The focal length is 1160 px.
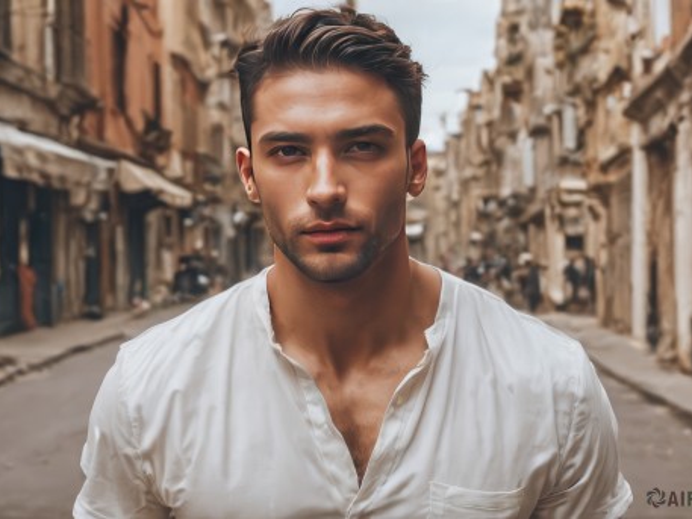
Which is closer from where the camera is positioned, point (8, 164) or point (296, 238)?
point (296, 238)

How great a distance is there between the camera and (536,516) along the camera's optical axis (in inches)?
95.3

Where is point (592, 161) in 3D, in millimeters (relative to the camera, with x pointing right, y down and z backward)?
(6121, -2441, -28930)

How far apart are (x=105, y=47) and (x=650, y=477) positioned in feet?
70.7

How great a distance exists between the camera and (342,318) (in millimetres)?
2512

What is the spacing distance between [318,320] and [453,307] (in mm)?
291

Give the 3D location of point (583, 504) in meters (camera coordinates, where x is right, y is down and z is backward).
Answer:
(0.49, 0.50, -2.39)

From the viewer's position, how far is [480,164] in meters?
66.9

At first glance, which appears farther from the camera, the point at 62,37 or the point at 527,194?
the point at 527,194

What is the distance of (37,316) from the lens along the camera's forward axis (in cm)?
2216

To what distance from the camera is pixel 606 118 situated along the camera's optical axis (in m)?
27.0

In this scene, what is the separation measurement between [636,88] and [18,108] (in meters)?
10.3

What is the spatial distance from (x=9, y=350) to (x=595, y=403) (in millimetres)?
15576

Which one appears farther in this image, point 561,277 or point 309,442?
point 561,277

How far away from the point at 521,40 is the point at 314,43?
47733 mm

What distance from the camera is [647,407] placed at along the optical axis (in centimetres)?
1229

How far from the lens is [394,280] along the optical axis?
8.23 feet

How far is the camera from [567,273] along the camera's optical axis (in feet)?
104

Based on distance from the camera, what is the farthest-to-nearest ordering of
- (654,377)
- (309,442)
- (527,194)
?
(527,194) > (654,377) > (309,442)

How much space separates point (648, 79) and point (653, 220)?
3101 mm

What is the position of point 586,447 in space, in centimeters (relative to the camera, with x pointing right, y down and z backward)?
(49, 38, -238)

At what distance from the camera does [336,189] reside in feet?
7.50

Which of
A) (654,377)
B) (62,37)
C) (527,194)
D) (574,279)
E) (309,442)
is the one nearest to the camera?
(309,442)
